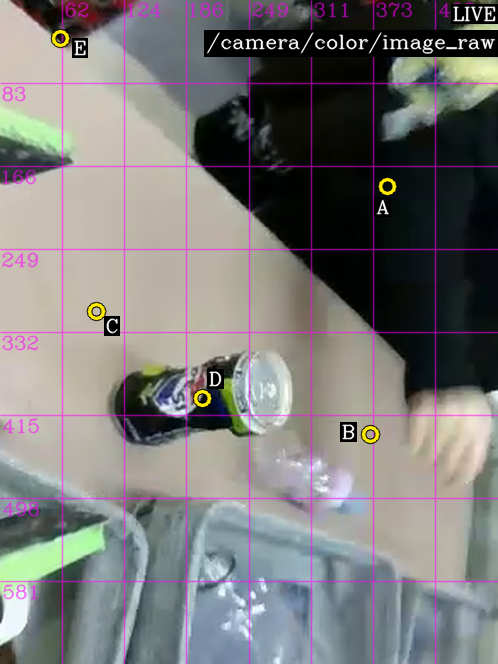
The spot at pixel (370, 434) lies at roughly 76.5 centimeters from the camera.
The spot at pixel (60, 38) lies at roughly 96.5 centimeters from the camera.
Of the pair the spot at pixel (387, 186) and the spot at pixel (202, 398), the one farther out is the spot at pixel (387, 186).
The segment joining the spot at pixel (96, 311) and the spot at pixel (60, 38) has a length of 73.5 centimeters.
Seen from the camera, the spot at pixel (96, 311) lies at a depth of 46.7 centimeters.
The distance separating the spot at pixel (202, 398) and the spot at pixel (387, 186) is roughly 34.9 centimeters.
